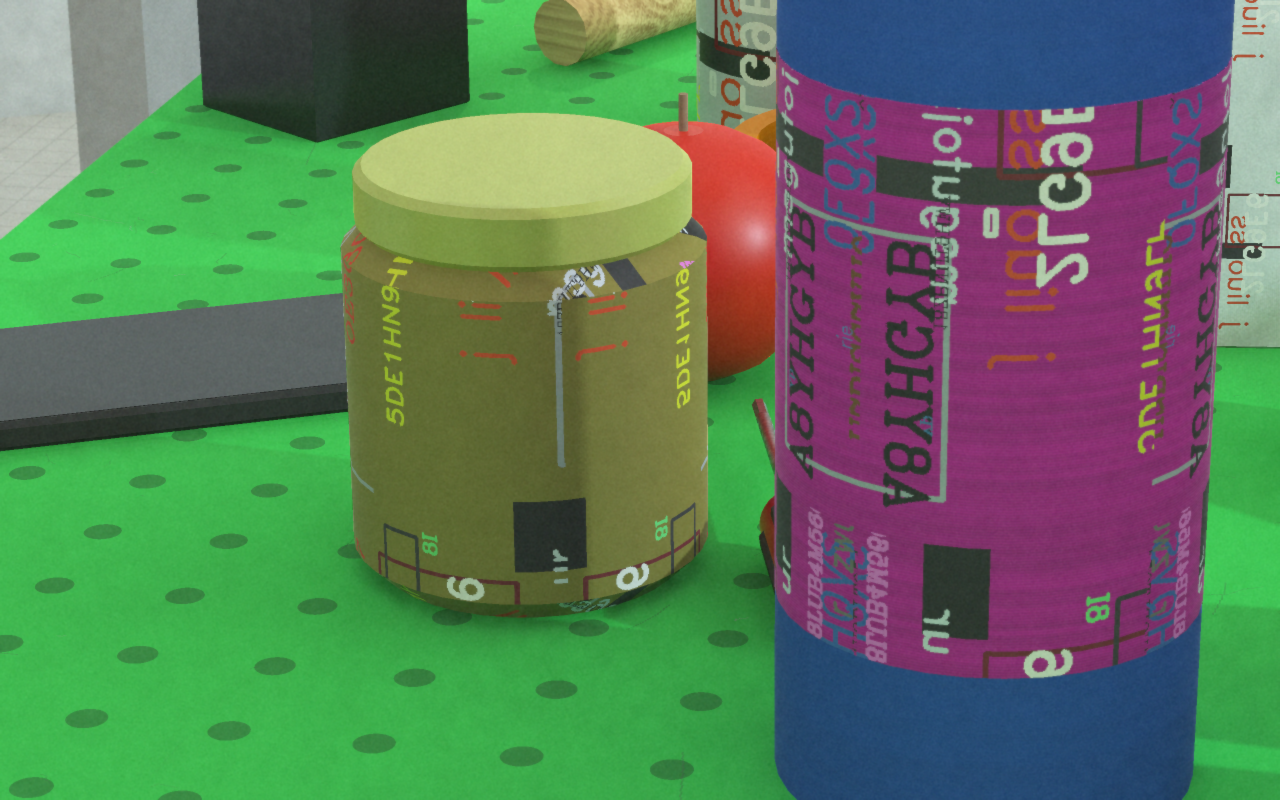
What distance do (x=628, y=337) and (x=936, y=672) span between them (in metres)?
0.13

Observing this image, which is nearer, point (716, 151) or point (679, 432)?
point (679, 432)

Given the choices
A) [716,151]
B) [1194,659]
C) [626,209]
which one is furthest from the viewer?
[716,151]

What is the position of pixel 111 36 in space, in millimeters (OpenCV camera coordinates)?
(-345, -237, 2186)

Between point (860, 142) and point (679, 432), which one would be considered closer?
point (860, 142)

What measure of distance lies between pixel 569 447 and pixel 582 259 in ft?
0.14

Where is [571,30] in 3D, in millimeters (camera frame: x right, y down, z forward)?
(-25, -133, 1207)

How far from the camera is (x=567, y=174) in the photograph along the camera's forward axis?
2.502 ft

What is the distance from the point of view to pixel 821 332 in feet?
2.12

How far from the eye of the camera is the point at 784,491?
2.214ft

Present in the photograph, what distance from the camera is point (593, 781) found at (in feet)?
2.30

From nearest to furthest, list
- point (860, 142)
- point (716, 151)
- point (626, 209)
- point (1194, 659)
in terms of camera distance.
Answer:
point (860, 142) < point (1194, 659) < point (626, 209) < point (716, 151)

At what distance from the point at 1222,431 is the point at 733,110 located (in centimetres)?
27.4

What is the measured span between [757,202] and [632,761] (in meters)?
0.22

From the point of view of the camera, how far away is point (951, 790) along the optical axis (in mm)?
664

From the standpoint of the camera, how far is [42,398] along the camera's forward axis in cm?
88.8

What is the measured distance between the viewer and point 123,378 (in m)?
0.90

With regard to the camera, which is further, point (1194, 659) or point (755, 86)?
point (755, 86)

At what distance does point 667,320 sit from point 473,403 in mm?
48

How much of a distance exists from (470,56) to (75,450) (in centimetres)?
39.1

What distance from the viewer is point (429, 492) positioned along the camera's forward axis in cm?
76.5

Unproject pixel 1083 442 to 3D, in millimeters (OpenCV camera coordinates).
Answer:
(84, 8, 637)

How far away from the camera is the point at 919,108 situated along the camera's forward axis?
24.25 inches
